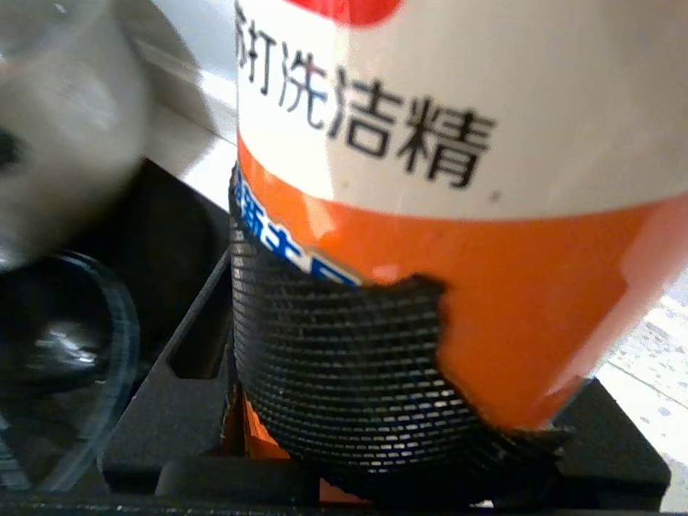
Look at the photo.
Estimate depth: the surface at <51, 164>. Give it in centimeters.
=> The surface at <51, 164> sits about 27 cm away.
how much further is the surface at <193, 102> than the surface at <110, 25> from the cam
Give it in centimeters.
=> Roughly 12 cm farther from the camera.
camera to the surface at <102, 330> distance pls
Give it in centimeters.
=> Its depth is about 29 cm.
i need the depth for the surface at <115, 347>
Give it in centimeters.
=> Around 28 cm.
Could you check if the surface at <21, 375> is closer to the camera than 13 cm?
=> no
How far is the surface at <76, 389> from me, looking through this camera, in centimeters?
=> Approximately 26 cm.
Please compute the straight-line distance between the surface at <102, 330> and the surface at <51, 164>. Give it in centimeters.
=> ~11 cm
